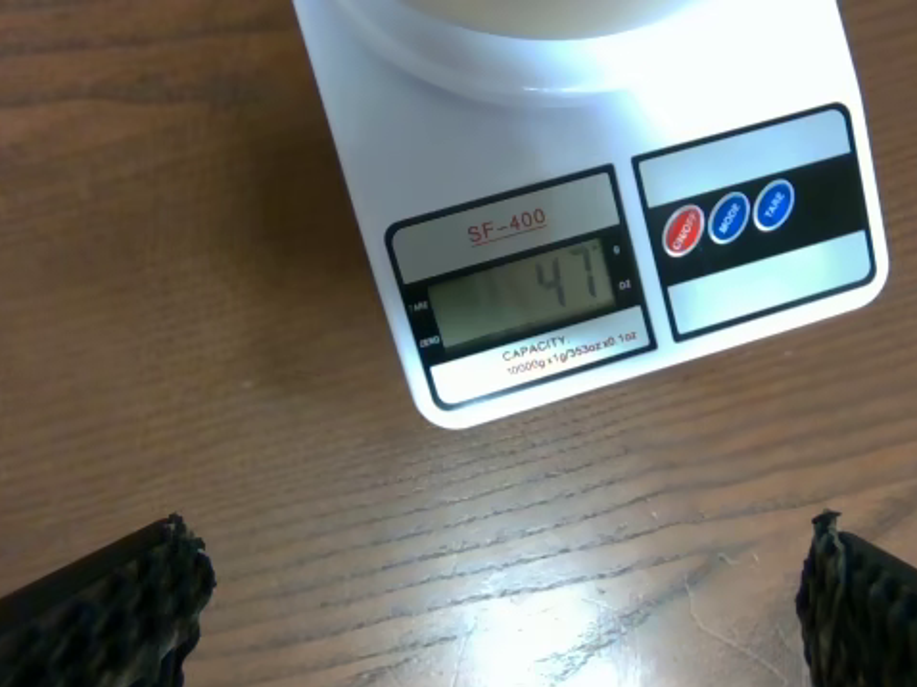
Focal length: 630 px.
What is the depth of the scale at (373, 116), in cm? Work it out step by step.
Actual size ~ 14.8 cm
Edge pixels: (358, 221), (856, 76)
Apparent size = sqrt((856 - 358)**2 + (221 - 76)**2) = 519 px
Distance from the camera = focal length * actual size / apparent size = 630 * 14.8 / 519 = 18.0 cm
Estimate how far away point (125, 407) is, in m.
0.185
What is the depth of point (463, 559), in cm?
19.4
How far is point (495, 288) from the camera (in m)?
0.176
